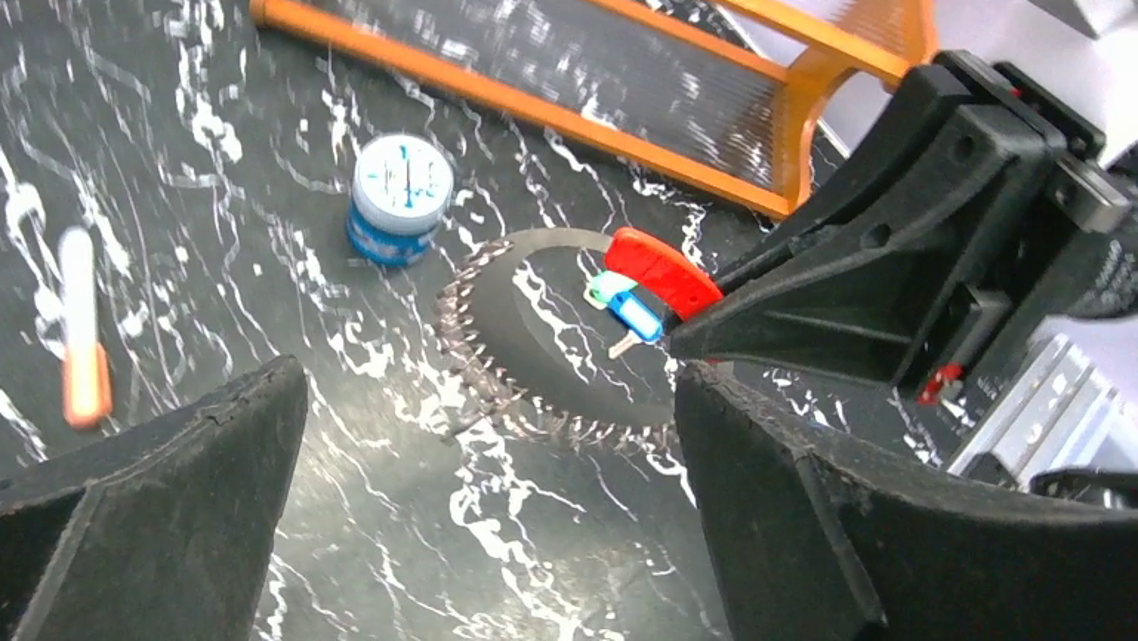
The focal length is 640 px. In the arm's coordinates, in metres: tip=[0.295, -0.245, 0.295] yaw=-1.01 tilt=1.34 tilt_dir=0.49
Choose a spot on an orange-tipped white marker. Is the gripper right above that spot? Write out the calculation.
Orange-tipped white marker: pixel (85, 366)
Where the gripper would land: (360, 512)
Offset right in the image ≈ -0.164 m
Offset up in the image ≈ 0.070 m
Image right, in the arm's axes = (cos(yaw), sin(yaw)) = (cos(-1.01), sin(-1.01)) = (0.532, -0.847)
Image up, in the arm's axes = (-sin(yaw), cos(yaw)) = (0.847, 0.532)
Move = offset right * image right + offset up * image up = -0.164 * (0.532, -0.847) + 0.070 * (0.847, 0.532) = (-0.028, 0.176) m
Goal = tip + move = (0.295, -0.245) + (-0.028, 0.176) = (0.267, -0.069) m
Distance to move = sqrt((-0.028)^2 + 0.176^2) = 0.178 m
Lined up (within 0.02 m)? 0.178 >= 0.02, so no
